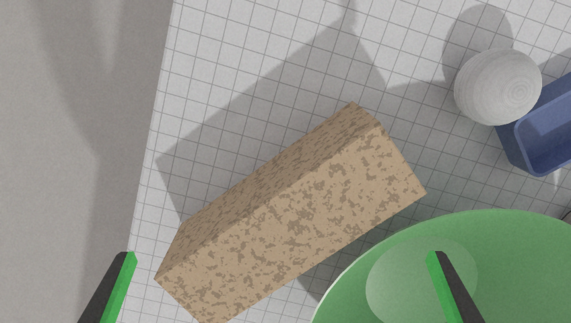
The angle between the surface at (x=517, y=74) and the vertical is 66°.
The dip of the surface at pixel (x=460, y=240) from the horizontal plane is 45°.
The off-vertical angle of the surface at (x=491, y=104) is 53°.
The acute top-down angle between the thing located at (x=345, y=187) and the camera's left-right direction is 36°.
